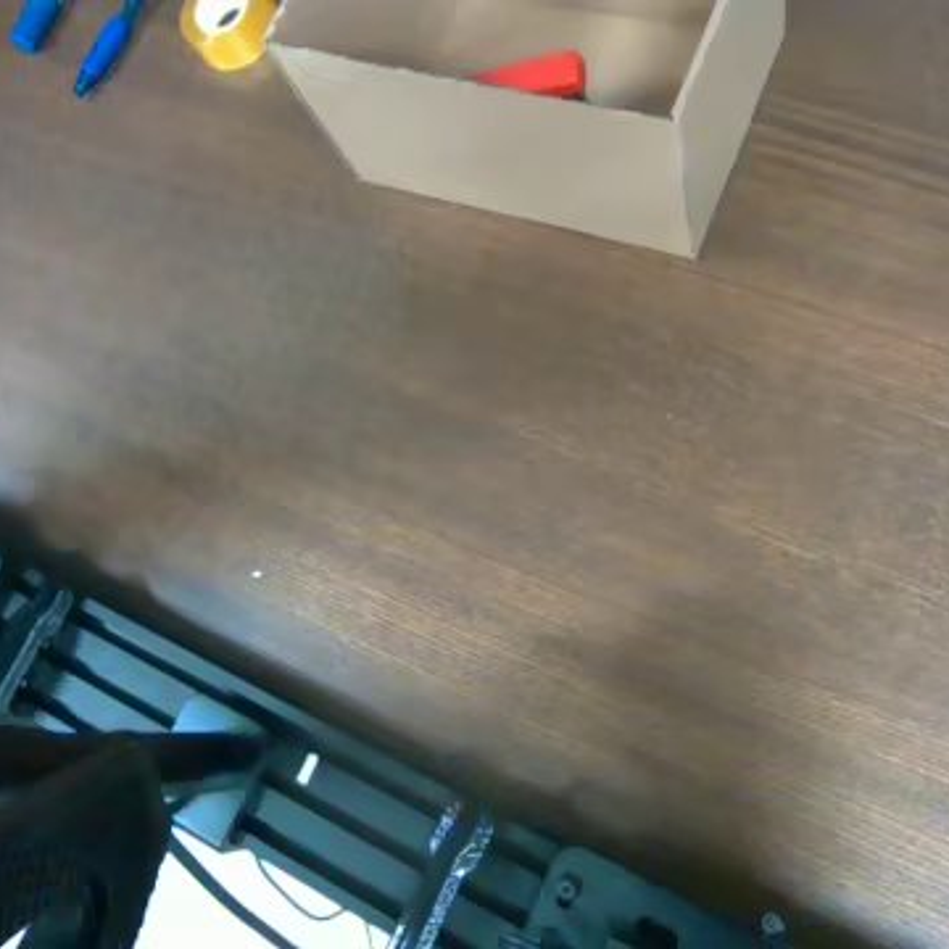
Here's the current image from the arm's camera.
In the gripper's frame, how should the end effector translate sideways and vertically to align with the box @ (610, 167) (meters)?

It's 0.013 m right and 0.038 m up in the gripper's frame.

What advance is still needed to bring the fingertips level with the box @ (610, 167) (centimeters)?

Approximately 31.5 cm.

